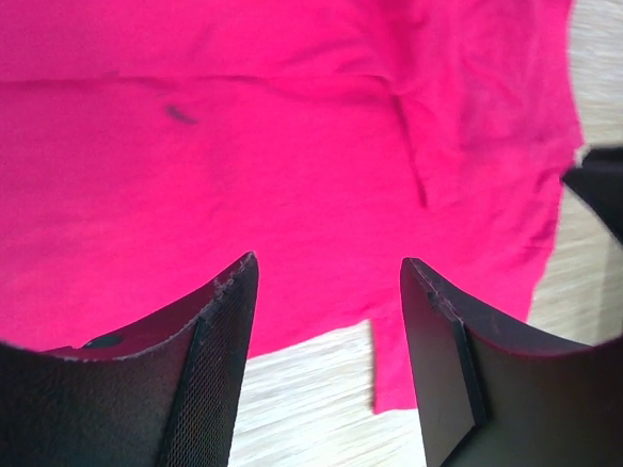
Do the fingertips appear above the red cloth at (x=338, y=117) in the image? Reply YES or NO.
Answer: NO.
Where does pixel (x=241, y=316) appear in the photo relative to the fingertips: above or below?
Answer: Below.
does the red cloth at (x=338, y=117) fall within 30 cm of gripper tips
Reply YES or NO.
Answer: YES.
